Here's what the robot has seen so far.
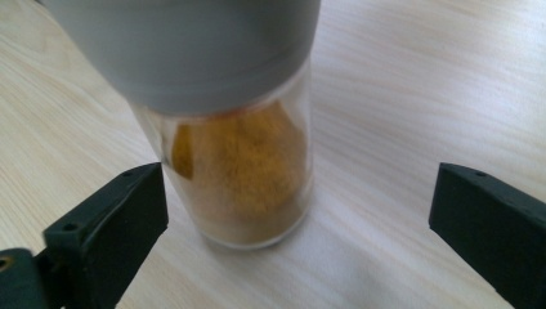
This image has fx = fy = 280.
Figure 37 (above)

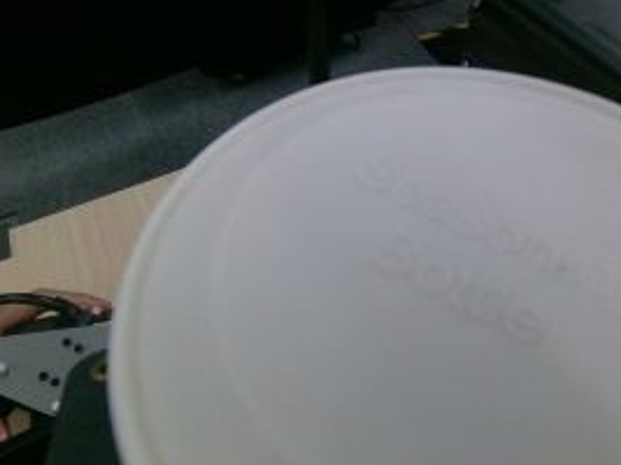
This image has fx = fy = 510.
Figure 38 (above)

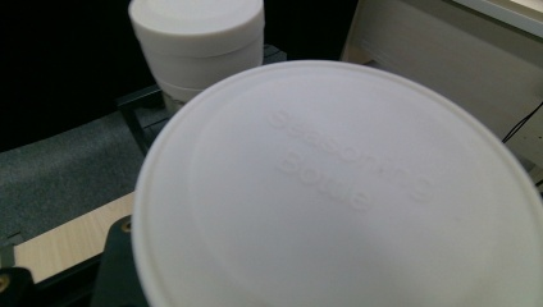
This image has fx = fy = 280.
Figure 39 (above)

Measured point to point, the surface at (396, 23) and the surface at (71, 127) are 176.2cm apart.
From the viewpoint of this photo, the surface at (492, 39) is 121.4cm away.
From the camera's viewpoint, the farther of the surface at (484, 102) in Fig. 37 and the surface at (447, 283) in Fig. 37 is the surface at (484, 102) in Fig. 37.
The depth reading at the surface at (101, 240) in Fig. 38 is 49.8cm.
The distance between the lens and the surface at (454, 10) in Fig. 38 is 184.8cm.
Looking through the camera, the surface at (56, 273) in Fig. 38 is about 47.7cm away.
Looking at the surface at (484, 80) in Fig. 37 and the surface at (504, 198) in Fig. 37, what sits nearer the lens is the surface at (504, 198) in Fig. 37.
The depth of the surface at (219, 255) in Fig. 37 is 15.0cm.
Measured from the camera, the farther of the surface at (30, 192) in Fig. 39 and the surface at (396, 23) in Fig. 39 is the surface at (396, 23) in Fig. 39.
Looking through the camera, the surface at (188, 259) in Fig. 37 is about 14.9cm away.
